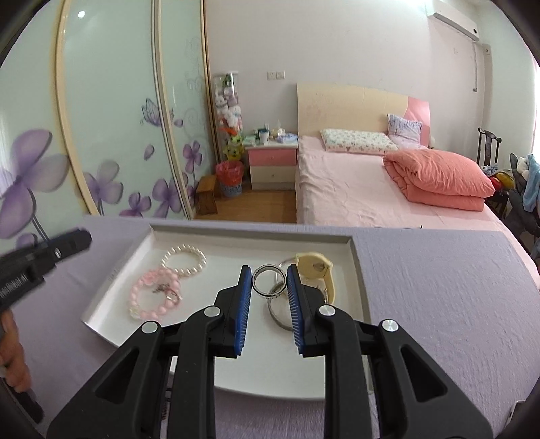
> distance camera the spot at (344, 120)
Round it.
1.8 m.
> distance camera the spot at (178, 262)
Round it.
0.3 m.
> distance camera the spot at (308, 65)
Round it.
1.6 m.
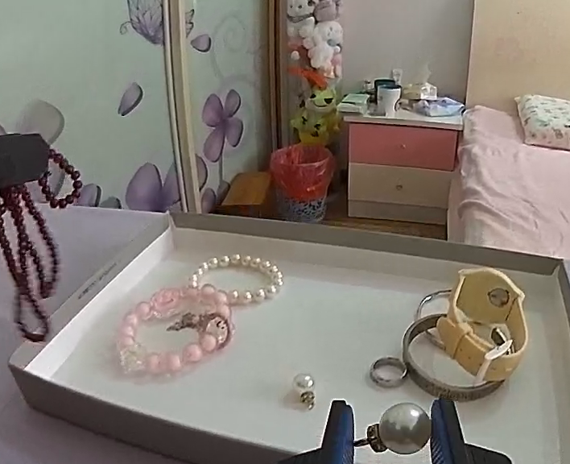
> distance camera the spot at (497, 55)
Round it.
1.9 m.
> distance camera the spot at (144, 51)
Round it.
1.4 m.
> distance camera the spot at (238, 10)
Round it.
1.9 m.
